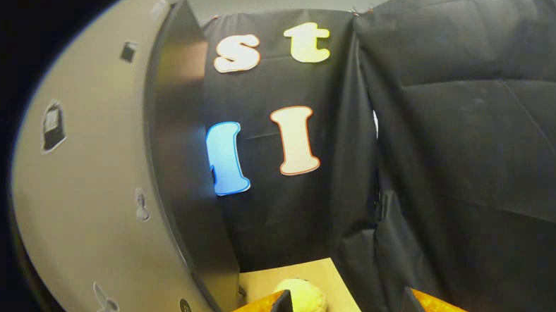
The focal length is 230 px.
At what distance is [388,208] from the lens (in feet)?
2.611

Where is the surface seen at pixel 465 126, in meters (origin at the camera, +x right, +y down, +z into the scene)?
(0.485, -0.123, 0.455)

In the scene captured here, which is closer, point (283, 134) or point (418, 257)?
point (418, 257)

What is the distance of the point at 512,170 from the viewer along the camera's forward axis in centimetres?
31.6

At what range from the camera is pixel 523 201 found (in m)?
0.276

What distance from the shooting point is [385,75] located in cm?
77.1

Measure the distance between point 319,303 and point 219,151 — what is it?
67.1 cm

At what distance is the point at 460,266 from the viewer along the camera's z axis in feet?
1.422

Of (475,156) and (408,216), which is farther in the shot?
(408,216)

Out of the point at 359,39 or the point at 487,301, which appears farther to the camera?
the point at 359,39

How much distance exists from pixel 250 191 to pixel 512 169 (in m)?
0.882

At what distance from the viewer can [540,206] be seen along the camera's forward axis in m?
0.229

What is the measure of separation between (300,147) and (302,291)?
0.631 meters

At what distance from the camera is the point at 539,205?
233 mm

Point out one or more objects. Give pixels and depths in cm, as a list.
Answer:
- open door [176, 152]: 41.3 cm

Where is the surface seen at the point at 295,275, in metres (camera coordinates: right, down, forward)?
(0.042, 0.491, 0.722)

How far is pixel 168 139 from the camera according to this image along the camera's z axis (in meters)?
0.385

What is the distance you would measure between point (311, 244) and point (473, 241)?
0.686 metres
